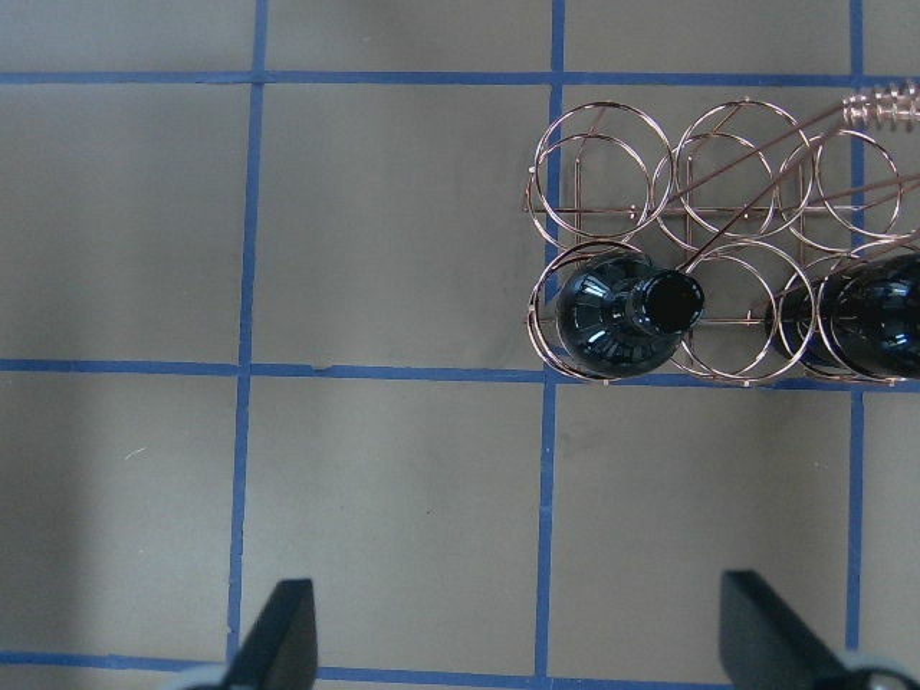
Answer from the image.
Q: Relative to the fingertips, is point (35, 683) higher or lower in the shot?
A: Lower.
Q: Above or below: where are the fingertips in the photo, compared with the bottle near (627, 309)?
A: Below.
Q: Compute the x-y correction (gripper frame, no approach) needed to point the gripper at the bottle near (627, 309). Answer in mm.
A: 60 millimeters right, then 62 millimeters up.
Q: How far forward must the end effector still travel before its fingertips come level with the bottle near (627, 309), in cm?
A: 13.9 centimeters.
